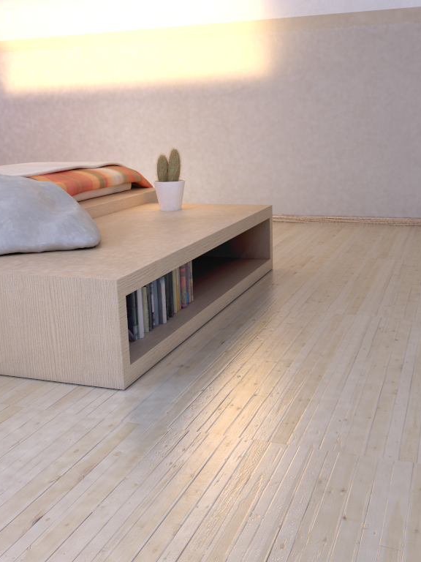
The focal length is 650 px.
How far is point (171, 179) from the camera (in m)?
2.867
